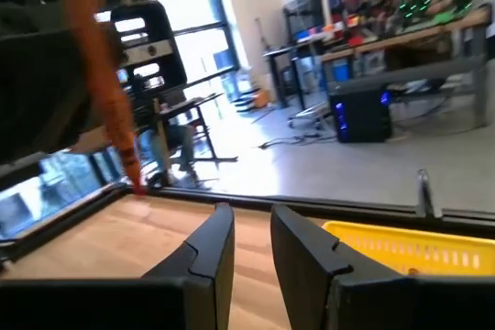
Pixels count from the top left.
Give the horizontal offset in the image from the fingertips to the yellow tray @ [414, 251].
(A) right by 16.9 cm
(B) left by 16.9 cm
(A)
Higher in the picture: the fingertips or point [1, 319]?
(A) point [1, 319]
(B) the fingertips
(B)
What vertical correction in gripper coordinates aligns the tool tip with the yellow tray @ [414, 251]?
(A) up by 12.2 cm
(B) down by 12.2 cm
(B)
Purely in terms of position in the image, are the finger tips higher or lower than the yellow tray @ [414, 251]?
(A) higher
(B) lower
(A)
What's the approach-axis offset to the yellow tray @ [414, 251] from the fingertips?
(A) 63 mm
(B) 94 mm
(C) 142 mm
(C)
